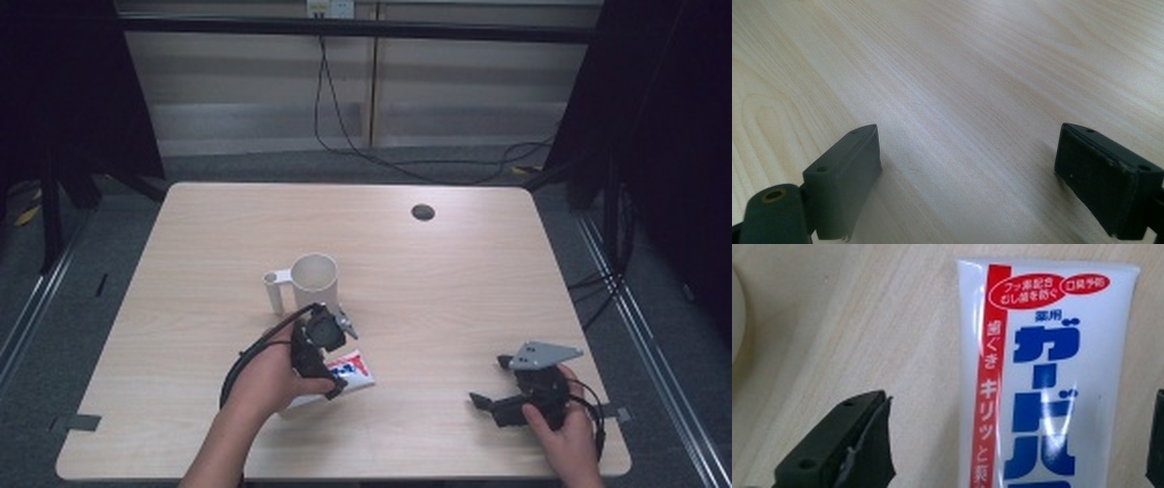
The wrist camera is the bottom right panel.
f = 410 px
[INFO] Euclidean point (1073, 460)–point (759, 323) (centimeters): 12.4
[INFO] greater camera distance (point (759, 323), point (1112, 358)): point (759, 323)
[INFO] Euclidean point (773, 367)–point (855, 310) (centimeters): 3.7
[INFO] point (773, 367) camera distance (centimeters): 15.6
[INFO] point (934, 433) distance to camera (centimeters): 14.6
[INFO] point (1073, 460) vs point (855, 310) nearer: point (1073, 460)
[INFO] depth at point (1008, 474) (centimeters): 11.2
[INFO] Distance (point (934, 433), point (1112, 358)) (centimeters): 6.7
